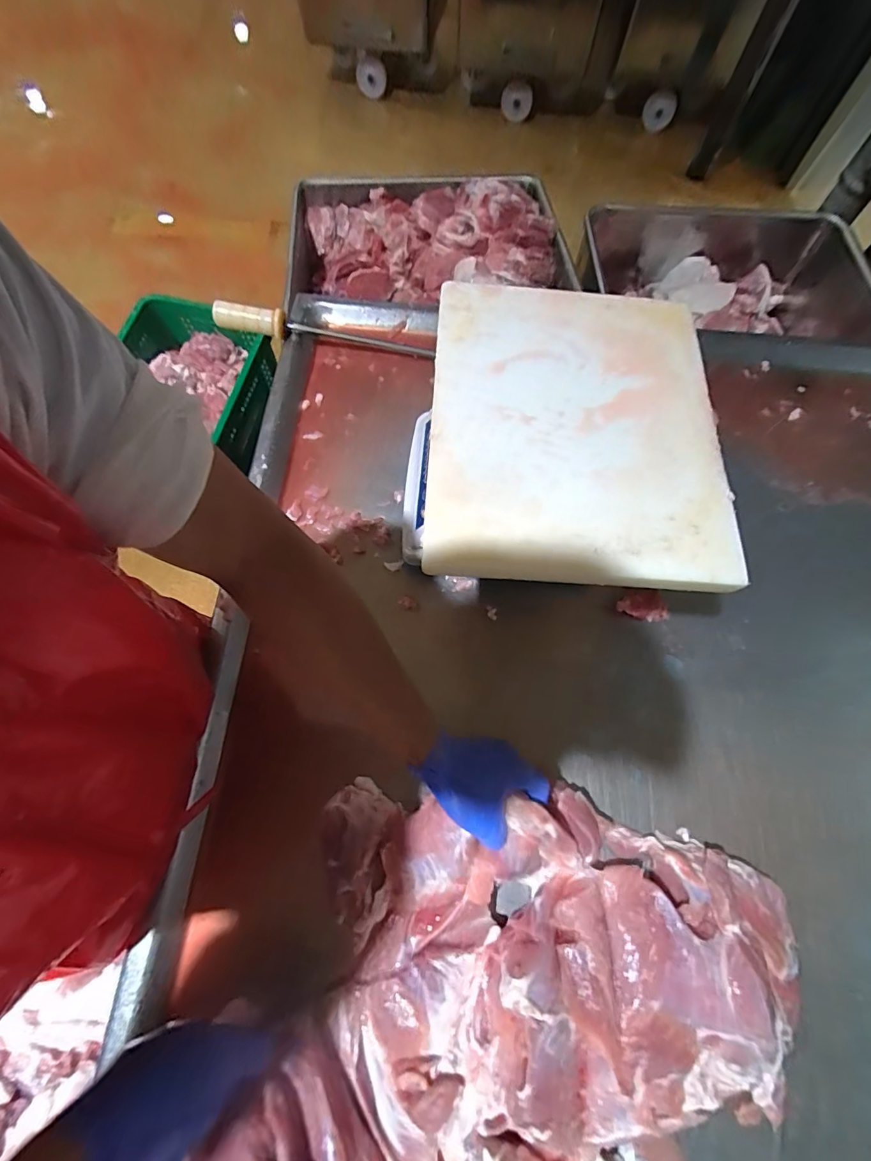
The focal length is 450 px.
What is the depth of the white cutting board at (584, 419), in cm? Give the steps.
Edges: (420, 539), (741, 539)
Actual span ≈ 34.0 cm
Span in pixels = 741 − 420 = 321 px
Distance = focal length × actual span / span in pixels = 450 × 34.0 / 321 = 47.7 cm
